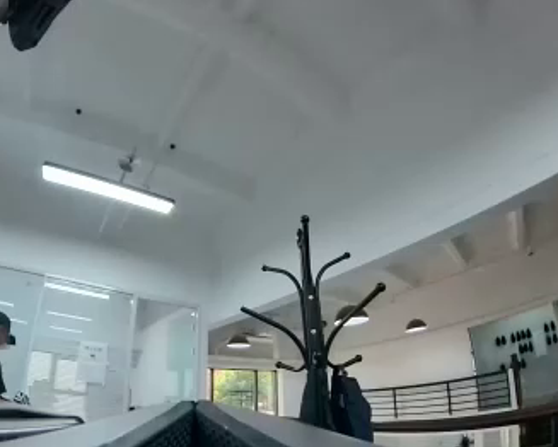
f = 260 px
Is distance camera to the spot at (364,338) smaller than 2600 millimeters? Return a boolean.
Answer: False
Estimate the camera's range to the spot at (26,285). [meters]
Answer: Somewhere near 1.846 meters.
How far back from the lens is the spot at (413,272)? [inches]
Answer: 198.6 inches from the camera.
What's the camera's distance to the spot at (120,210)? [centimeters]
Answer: The spot at (120,210) sits about 275.9 centimeters away.
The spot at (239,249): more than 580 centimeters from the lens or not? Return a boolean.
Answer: False
